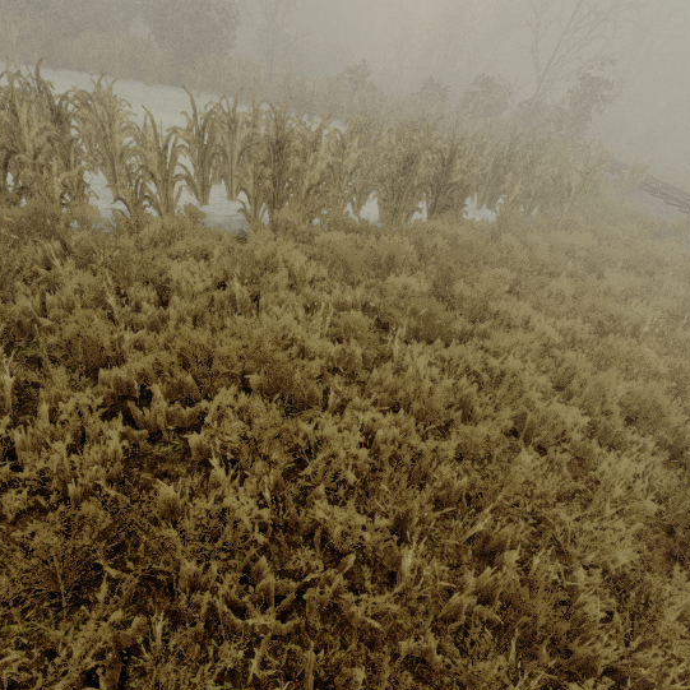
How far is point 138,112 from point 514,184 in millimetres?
13648

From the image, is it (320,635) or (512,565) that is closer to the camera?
(320,635)

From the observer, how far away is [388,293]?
5.49m

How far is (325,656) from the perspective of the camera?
2.42 meters

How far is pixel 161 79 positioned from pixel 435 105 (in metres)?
14.5

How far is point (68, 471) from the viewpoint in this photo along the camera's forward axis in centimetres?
272

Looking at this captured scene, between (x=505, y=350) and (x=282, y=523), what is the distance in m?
3.18

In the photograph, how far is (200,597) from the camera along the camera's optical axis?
230 centimetres

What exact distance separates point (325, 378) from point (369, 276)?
104 inches

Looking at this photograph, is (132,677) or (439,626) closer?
(132,677)

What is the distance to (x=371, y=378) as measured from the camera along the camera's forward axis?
4318 mm

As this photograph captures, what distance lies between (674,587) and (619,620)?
63cm

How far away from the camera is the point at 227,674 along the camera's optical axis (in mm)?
2252

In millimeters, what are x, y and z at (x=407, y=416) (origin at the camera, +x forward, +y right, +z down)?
(3734, 570, 659)

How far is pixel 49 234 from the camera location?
5489 mm

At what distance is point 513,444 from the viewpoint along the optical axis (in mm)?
4250

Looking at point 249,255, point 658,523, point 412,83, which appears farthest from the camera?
point 412,83

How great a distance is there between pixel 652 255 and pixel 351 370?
355 inches

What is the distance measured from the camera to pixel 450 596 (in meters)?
2.86

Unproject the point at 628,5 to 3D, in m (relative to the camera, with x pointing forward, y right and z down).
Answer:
(19.73, 13.13, -15.72)

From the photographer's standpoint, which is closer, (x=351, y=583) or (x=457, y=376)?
(x=351, y=583)

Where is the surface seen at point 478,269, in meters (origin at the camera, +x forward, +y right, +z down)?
(6.86, 2.21, -1.24)

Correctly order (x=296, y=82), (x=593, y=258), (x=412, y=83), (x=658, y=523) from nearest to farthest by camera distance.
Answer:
(x=658, y=523) → (x=593, y=258) → (x=296, y=82) → (x=412, y=83)
